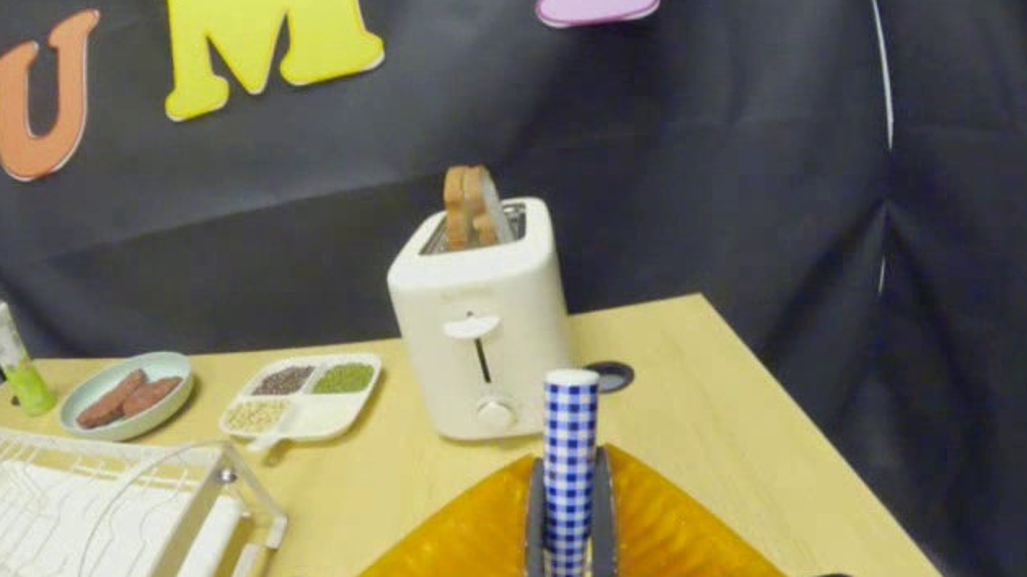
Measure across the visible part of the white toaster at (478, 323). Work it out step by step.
True size ~ 11.9 cm
Opposite edges: (403, 337), (567, 307)
Size in the image = sqrt((567 - 403)**2 + (337 - 307)**2) = 167 px
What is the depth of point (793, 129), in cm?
66.6
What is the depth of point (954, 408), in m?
0.579
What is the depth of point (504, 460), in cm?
36.1
